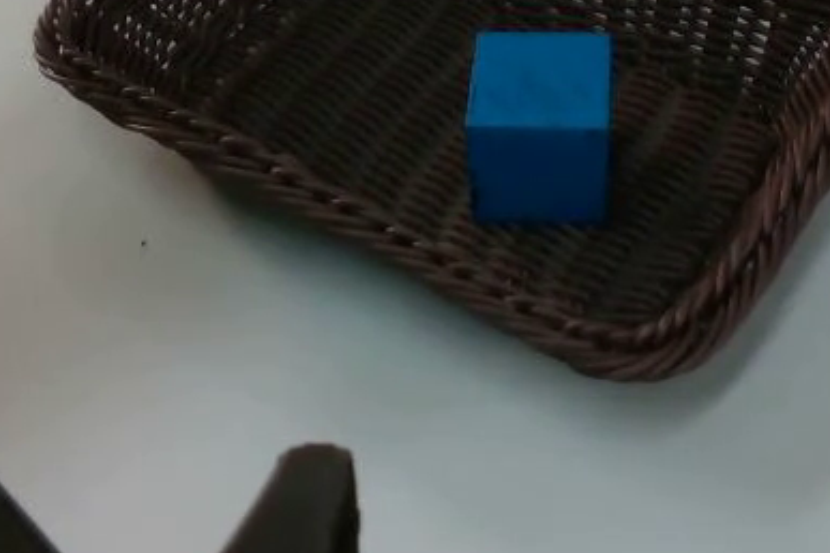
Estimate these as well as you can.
<question>Measured side to side, is the blue cube larger than 0.07 meters?</question>
<answer>no</answer>
<question>Check the length of the blue cube.</question>
<answer>0.069 meters</answer>
<question>Distance of the blue cube from the lens?</question>
<answer>0.443 meters</answer>
